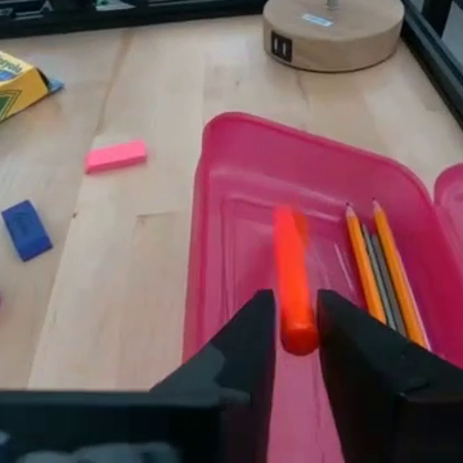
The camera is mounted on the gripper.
Query: For a person facing the camera, which one is on their right, the orange-red marker at pixel <291, 290> or the pink eraser at pixel <117, 154>? Answer in JSON.
Result: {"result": "the pink eraser"}
Query: Using a depth slice that isolates whichever of the orange-red marker at pixel <291, 290> and the pink eraser at pixel <117, 154> is nearer, would the slice contain the pink eraser at pixel <117, 154>? Answer in JSON.
Result: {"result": "no"}
Query: To stack the pink eraser at pixel <117, 154> on top of the orange-red marker at pixel <291, 290>, which way across the picture must the pink eraser at pixel <117, 154> be moved, left or right? Answer in JSON.
Result: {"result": "right"}
Query: Of the statements the pink eraser at pixel <117, 154> is nearer or the orange-red marker at pixel <291, 290> is nearer, regarding closeness to the lens, which one is an error? Answer in JSON.
Result: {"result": "the pink eraser is nearer"}
